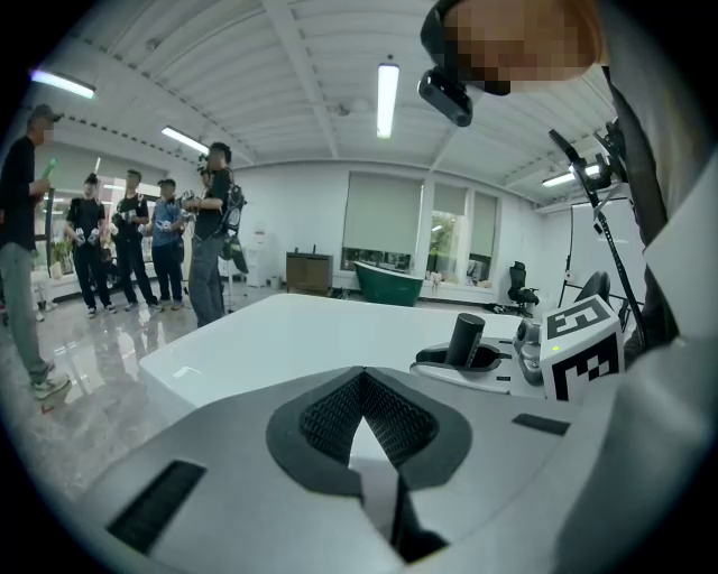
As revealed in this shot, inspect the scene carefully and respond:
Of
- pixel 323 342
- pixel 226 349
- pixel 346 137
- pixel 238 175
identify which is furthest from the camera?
pixel 238 175

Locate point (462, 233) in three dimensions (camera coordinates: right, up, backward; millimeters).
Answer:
(2185, 1110, -3265)

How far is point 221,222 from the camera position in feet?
3.678

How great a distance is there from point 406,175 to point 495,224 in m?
2.301

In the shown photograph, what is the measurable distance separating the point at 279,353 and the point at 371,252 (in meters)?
3.240

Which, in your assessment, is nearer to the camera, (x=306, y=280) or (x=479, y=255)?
(x=306, y=280)

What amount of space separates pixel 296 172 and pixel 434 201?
2.952 meters

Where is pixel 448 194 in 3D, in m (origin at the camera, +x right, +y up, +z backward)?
(1.851, 1.933, -3.140)

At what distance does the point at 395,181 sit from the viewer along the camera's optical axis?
3164 millimetres

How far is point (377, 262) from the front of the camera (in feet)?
11.590

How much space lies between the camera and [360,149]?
9.178ft

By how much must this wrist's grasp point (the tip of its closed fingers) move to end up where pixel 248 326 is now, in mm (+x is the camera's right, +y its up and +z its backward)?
(-369, -81, -371)

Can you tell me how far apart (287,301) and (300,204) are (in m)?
3.118

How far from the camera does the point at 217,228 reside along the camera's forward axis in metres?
1.104

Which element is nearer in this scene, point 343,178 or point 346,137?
point 346,137

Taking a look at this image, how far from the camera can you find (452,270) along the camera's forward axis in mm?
3488

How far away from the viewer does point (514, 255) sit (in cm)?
311.5

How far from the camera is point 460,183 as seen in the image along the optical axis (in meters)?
3.034

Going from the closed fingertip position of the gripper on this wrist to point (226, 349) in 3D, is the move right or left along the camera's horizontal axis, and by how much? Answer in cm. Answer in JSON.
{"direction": "left", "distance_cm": 34.9}

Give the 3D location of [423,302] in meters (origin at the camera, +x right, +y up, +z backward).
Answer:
(1.263, -0.344, -3.318)

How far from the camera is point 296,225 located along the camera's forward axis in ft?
10.740

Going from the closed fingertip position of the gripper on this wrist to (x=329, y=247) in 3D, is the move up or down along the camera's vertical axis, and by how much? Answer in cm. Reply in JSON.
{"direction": "up", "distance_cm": 82.7}

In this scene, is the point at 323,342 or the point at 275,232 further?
the point at 275,232

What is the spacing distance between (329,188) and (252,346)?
3.502 meters

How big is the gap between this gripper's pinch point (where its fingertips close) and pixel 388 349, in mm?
397

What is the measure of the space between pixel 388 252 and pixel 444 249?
1.234m

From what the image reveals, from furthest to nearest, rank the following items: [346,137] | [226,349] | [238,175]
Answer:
[238,175], [346,137], [226,349]
